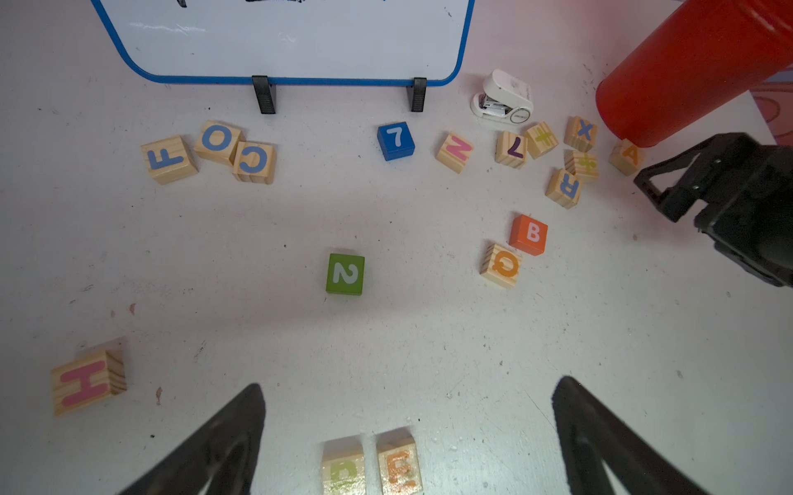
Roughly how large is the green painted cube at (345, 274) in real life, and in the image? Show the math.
Physical size: about 2.9 cm
Edges: (327, 272), (363, 276)
Size in the image = sqrt((363 - 327)^2 + (276 - 272)^2) = 36 px
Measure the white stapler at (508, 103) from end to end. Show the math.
Physical size: about 6.2 cm
Edges: (483, 89), (530, 115)
Size in the image = sqrt((530 - 483)^2 + (115 - 89)^2) = 54 px
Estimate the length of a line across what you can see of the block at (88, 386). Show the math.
Physical size: about 2.8 cm
Edges: (79, 360), (94, 402)
Size in the image = sqrt((94 - 79)^2 + (402 - 360)^2) = 45 px
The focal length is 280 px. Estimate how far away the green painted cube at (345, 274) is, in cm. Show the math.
Distance from the camera = focal length * physical size / size in the image = 280 * 2.9 / 36 = 22.6 cm
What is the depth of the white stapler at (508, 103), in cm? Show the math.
Distance from the camera = focal length * physical size / size in the image = 280 * 6.2 / 54 = 32.1 cm
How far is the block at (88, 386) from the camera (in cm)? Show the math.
Distance from the camera = focal length * physical size / size in the image = 280 * 2.8 / 45 = 17.4 cm
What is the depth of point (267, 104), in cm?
25.9
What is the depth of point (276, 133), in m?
0.267
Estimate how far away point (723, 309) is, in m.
0.311
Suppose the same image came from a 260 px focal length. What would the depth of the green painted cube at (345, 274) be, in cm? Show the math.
Distance from the camera = focal length * physical size / size in the image = 260 * 2.9 / 36 = 20.9 cm
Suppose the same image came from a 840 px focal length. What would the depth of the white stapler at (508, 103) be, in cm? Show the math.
Distance from the camera = focal length * physical size / size in the image = 840 * 6.2 / 54 = 96.4 cm
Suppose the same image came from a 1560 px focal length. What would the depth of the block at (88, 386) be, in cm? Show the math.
Distance from the camera = focal length * physical size / size in the image = 1560 * 2.8 / 45 = 97.1 cm
